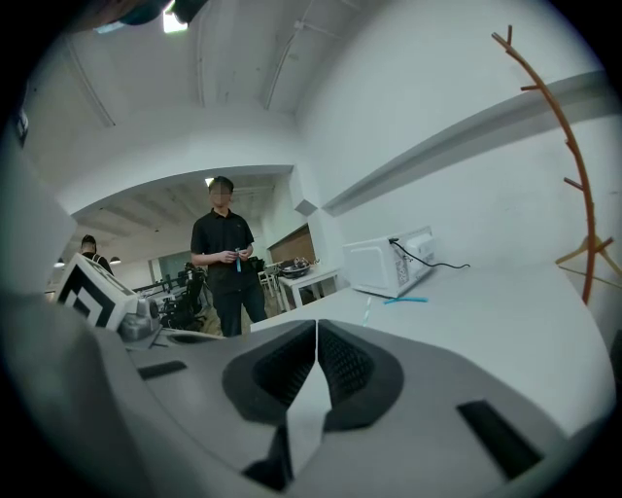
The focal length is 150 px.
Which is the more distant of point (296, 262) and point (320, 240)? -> Point (320, 240).
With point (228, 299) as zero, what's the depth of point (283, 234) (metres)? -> 2.69 m.
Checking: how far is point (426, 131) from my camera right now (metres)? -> 0.56 m.
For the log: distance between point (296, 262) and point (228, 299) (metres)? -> 0.74 m.
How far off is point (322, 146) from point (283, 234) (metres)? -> 2.56 m.
